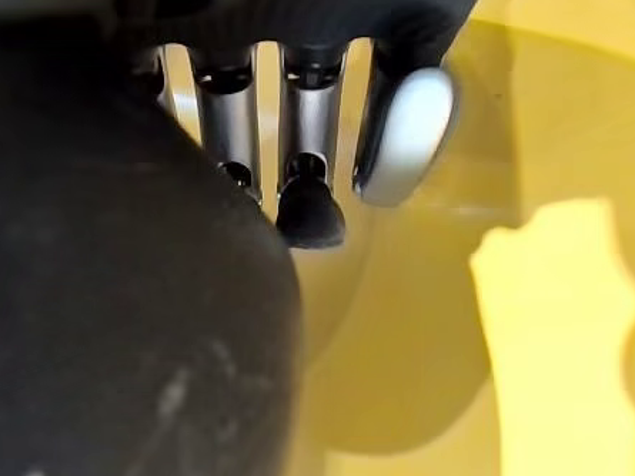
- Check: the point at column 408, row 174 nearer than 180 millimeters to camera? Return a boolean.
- True
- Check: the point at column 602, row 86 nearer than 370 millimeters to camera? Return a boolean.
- True
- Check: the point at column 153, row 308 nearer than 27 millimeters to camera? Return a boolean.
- False
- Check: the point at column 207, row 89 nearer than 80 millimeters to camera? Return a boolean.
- False
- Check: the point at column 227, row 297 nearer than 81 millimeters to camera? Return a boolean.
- True
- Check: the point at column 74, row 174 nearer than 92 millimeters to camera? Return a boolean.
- True
